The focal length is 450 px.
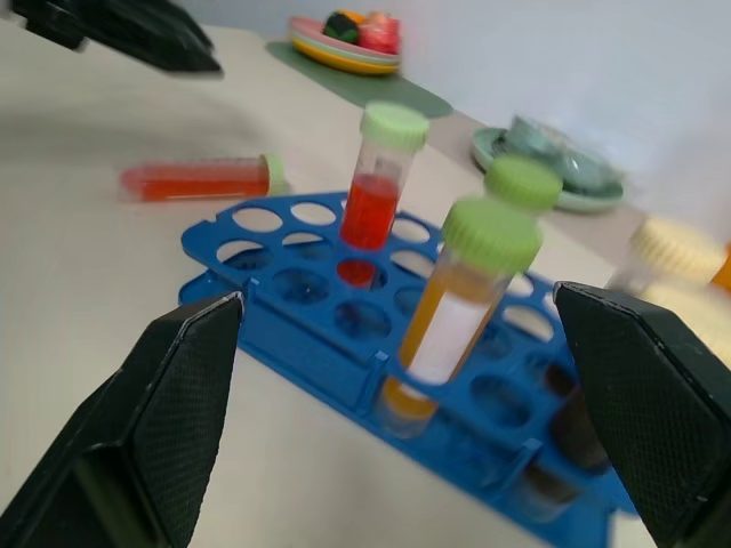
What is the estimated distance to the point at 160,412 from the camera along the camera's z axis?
62mm

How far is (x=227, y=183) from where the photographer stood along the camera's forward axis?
330 millimetres

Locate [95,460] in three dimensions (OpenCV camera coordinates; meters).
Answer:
(-0.032, 0.023, 0.054)

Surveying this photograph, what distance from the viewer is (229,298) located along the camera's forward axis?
92 mm

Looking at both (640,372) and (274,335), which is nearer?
(640,372)

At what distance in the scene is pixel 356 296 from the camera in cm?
22.5

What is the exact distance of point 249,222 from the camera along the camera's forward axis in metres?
0.312

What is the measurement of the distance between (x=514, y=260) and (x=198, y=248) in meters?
0.154

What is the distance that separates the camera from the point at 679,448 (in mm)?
63

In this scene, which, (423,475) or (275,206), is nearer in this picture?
(423,475)

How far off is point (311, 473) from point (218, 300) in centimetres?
13.8

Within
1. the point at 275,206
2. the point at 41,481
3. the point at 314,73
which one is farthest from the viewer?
the point at 314,73

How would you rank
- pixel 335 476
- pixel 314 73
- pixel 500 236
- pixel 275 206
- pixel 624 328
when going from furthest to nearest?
pixel 314 73
pixel 275 206
pixel 335 476
pixel 500 236
pixel 624 328

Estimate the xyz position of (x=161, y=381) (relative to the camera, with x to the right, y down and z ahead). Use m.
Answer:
(-0.028, 0.015, 0.063)

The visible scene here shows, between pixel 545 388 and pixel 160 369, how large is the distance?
0.189 meters

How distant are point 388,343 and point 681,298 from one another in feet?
0.399

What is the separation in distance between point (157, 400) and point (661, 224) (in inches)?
8.18

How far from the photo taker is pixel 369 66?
0.712m

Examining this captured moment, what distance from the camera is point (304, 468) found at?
0.199 metres

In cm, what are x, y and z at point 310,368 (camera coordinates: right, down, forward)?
(-2.4, 4.4, 21.3)

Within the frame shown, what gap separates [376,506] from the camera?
193 millimetres

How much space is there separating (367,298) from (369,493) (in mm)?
89

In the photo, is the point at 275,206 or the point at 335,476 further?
the point at 275,206
